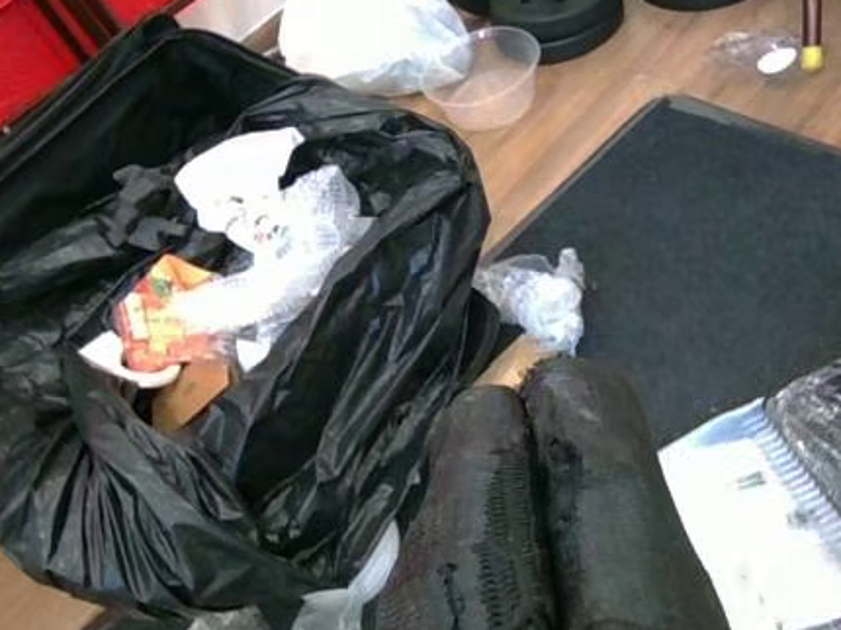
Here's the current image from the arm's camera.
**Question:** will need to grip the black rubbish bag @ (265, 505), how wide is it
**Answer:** My estimate is 48.1cm.

